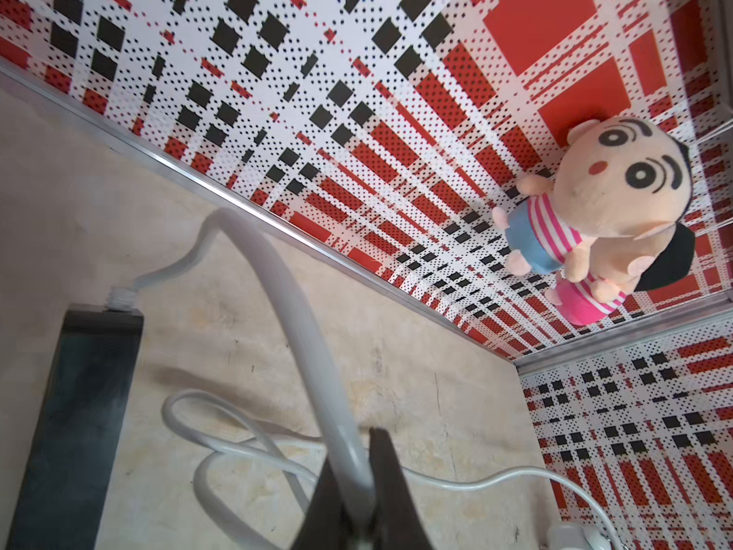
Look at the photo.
how far away is the spot at pixel (26, 46) from the camera in this shot
roughly 0.283 m
Along the viewing direction, how far away is the spot at pixel (426, 222)?
roughly 0.488 m
Could you estimate how far the spot at pixel (309, 171) is from the camera?
roughly 0.409 m
As seen in the photo, which lies farther from the camera: the spot at pixel (704, 309) or the spot at pixel (304, 35)?
the spot at pixel (704, 309)
Straight-line distance, the spot at pixel (309, 171) to the spot at pixel (304, 35)?
roughly 0.149 m
For this image, determine the depth of the spot at pixel (250, 121).
roughly 0.351 m
What's the depth of the spot at pixel (610, 81) in this frame?
roughly 0.320 m
